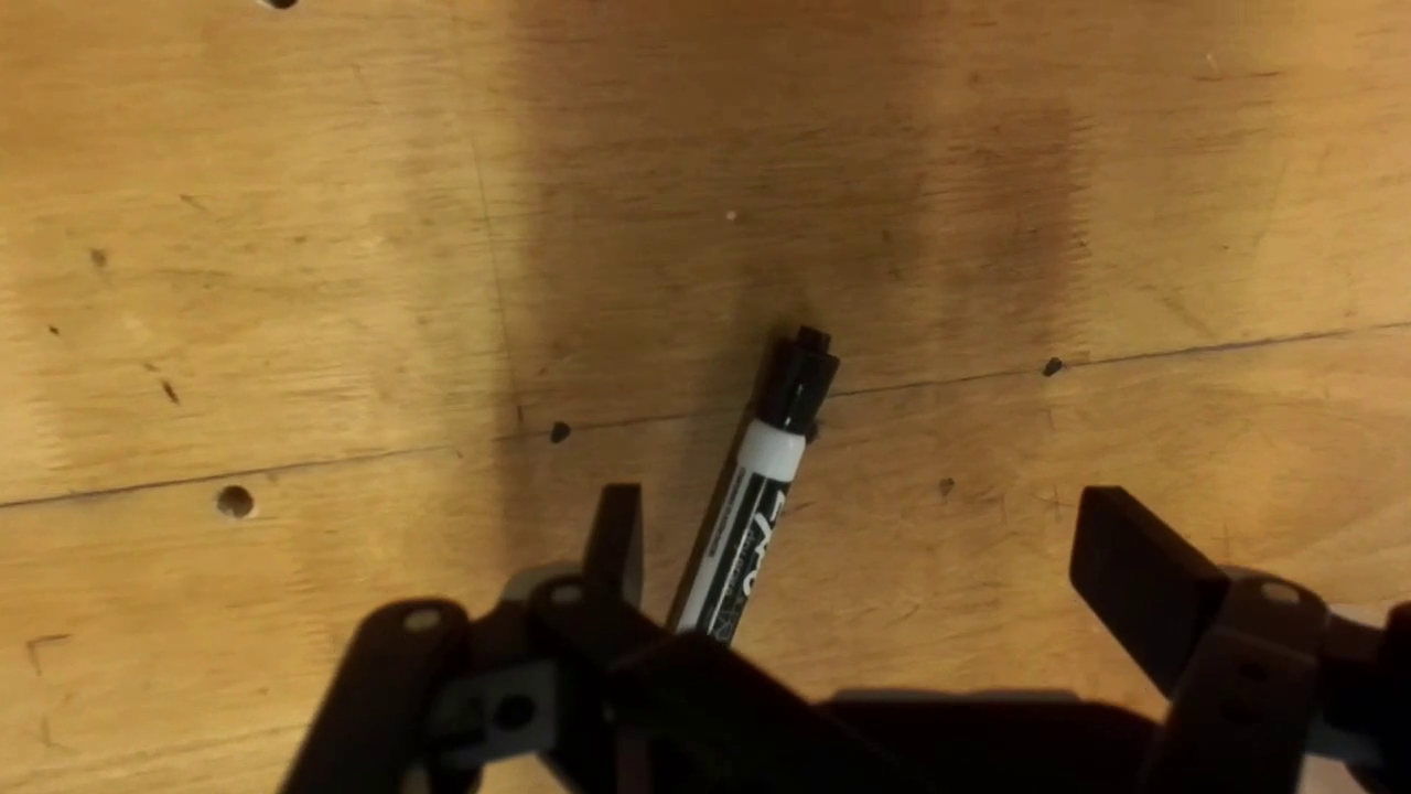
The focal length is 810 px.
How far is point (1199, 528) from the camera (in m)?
0.261
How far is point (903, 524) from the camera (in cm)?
24.8
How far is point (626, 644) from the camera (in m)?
0.100
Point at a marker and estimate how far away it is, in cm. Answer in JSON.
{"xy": [758, 491], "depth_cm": 22.1}
